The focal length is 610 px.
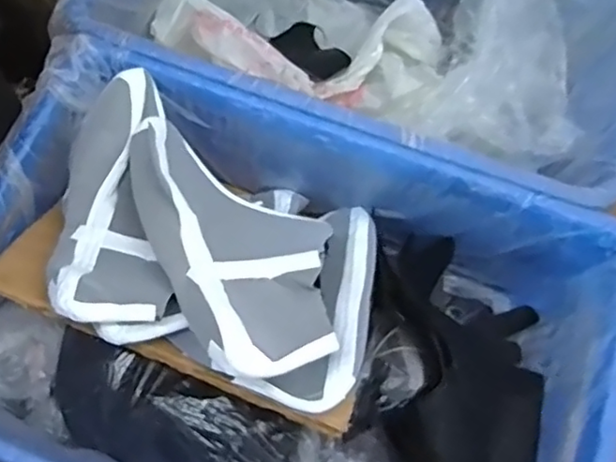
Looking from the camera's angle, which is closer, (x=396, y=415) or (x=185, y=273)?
(x=185, y=273)

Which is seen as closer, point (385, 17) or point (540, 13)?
point (540, 13)

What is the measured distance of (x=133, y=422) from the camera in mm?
529

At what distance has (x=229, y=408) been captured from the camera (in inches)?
20.34

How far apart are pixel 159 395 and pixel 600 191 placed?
0.461m

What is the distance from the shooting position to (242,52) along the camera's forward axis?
78.8cm

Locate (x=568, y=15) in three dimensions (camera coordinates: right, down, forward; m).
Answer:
(0.303, -0.258, 0.811)

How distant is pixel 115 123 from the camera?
0.599m

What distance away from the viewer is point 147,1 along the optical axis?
2.612 ft

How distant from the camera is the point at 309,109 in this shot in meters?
0.622

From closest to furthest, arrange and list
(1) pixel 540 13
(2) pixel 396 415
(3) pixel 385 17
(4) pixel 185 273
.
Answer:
(4) pixel 185 273
(2) pixel 396 415
(1) pixel 540 13
(3) pixel 385 17

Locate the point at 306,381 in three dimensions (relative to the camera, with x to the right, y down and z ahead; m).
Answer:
(-0.005, 0.125, 0.508)

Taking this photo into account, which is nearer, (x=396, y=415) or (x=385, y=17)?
(x=396, y=415)

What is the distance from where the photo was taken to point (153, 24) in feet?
2.729

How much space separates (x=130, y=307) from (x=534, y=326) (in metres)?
0.481

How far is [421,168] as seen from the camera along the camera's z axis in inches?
24.72

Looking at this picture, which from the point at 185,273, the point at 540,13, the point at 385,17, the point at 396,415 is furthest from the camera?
the point at 385,17

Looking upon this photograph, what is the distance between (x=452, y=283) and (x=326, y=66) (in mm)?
377

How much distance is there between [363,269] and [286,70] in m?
0.332

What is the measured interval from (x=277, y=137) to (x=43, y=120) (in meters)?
0.240

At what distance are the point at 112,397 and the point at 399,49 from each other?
629 millimetres

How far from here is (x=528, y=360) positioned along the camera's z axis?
2.381 ft

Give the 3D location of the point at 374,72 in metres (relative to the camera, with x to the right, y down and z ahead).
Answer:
(0.083, -0.216, 0.877)
